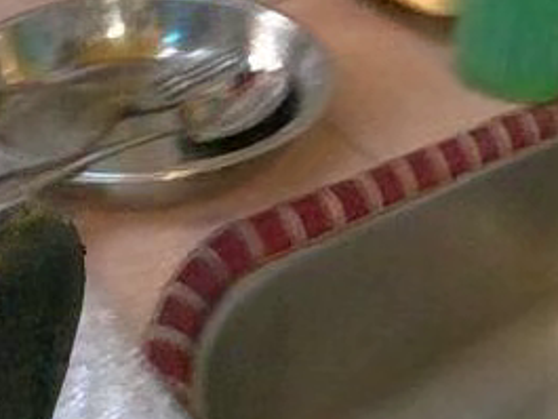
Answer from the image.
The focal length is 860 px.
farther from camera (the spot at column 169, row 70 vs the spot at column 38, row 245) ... The spot at column 169, row 70.
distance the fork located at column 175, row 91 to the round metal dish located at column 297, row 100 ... 2.5 inches.
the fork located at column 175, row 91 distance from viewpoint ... 15.4 inches.
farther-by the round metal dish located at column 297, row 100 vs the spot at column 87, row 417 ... 5.3 inches.
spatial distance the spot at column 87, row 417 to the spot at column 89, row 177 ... 4.1 inches.
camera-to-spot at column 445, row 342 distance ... 16.7 inches.
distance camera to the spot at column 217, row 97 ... 14.9 inches.
